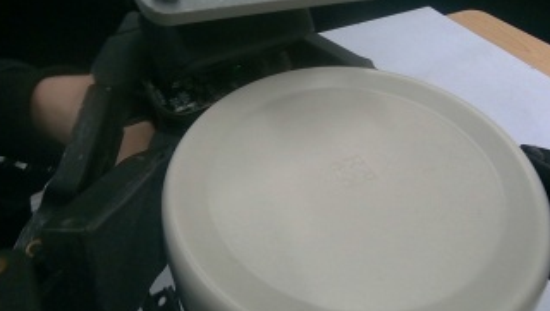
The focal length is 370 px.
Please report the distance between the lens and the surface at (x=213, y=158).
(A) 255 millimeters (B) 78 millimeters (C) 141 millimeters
(B) 78 millimeters
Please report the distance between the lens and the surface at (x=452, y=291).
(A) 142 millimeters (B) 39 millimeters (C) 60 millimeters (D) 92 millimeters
(C) 60 millimeters
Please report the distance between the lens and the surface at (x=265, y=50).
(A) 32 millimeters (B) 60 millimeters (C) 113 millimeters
(C) 113 millimeters
